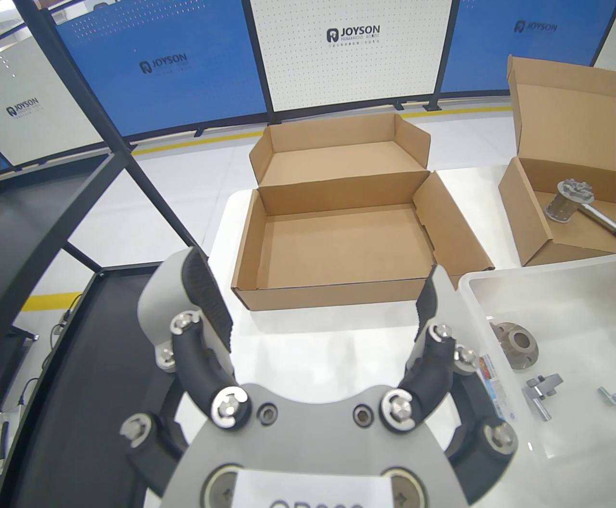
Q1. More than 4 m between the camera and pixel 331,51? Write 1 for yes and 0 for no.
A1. 0

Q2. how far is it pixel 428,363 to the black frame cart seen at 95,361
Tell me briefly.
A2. It comes to 0.73 m.

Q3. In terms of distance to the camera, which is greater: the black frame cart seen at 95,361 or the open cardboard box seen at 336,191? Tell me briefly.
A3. That's the black frame cart.

